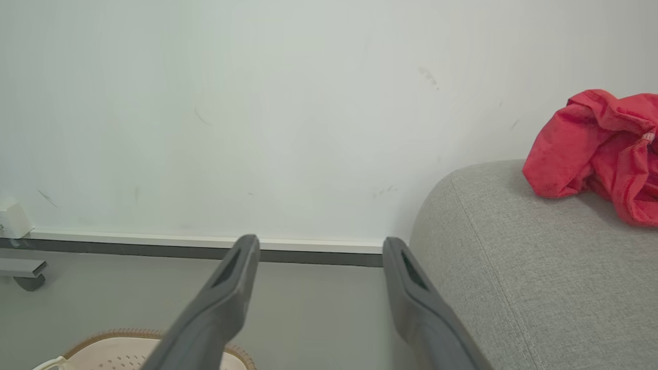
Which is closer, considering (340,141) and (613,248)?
(613,248)

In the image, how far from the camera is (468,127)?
1.936ft

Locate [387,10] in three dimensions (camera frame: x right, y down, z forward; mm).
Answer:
(89, -271, 521)

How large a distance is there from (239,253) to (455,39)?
0.552 m

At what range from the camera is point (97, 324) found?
0.621 meters

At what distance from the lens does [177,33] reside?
1.856ft

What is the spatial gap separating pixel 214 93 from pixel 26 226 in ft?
2.310

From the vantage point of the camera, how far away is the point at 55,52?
59.8 cm

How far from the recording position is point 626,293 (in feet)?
0.725

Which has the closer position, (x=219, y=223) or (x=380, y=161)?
(x=380, y=161)

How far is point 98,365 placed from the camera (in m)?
0.428

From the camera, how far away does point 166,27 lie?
0.562 metres

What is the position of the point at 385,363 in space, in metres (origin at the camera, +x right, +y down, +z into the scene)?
(0.102, 0.327, 0.536)

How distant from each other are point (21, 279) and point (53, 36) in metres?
0.571

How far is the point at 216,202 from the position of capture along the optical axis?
723 mm

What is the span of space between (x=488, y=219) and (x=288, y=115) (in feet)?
1.336

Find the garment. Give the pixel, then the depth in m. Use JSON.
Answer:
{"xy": [642, 155], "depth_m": 0.271}

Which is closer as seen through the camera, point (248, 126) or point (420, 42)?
point (420, 42)
